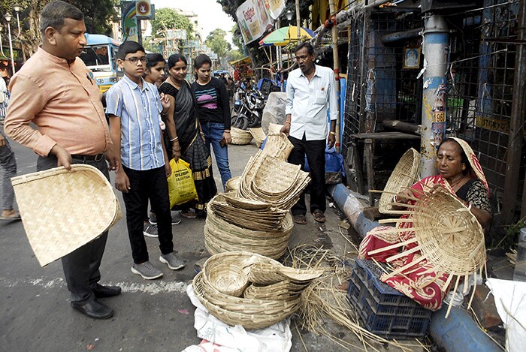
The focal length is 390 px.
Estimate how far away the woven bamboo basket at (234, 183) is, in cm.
453.5
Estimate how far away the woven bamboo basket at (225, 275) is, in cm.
283.2
